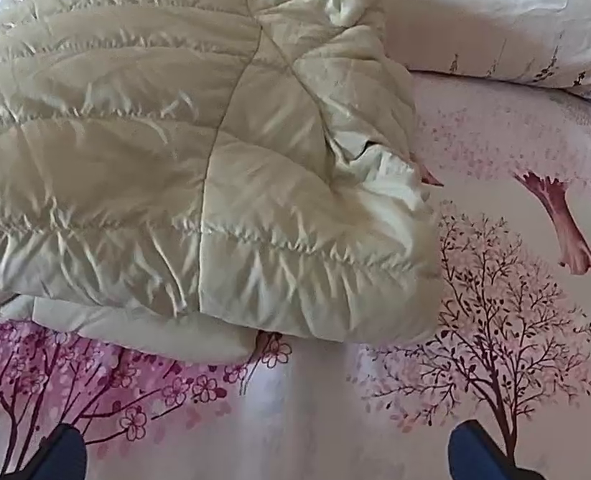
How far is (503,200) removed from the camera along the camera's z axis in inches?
10.09

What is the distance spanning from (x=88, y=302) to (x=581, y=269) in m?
0.25

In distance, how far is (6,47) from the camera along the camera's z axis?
0.17 metres

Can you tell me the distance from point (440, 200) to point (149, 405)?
7.54 inches

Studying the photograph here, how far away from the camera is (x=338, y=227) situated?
0.495ft

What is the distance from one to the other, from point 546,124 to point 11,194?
39.8 centimetres

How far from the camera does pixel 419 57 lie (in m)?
0.38

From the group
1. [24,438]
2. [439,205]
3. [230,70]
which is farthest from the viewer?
[439,205]

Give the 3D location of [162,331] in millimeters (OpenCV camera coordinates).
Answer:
(-48, 32, 151)

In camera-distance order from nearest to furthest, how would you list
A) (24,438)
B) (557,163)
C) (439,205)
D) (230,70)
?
1. (24,438)
2. (230,70)
3. (439,205)
4. (557,163)

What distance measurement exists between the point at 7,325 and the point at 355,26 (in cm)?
24.1

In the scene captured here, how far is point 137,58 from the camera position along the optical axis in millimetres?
167

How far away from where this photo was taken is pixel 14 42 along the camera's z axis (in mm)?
167

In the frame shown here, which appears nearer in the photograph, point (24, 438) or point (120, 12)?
point (24, 438)

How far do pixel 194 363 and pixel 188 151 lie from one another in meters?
0.08

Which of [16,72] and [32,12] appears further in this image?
[32,12]

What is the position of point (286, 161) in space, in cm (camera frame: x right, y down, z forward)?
(-0.3, -3.0, 16.8)

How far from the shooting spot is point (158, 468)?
0.439 ft

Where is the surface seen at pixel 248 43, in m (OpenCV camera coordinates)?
(-0.021, -0.097, 0.201)

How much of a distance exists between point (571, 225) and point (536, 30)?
0.22 metres

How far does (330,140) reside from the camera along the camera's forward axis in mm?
183

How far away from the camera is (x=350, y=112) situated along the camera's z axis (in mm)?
189

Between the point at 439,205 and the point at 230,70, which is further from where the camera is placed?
the point at 439,205
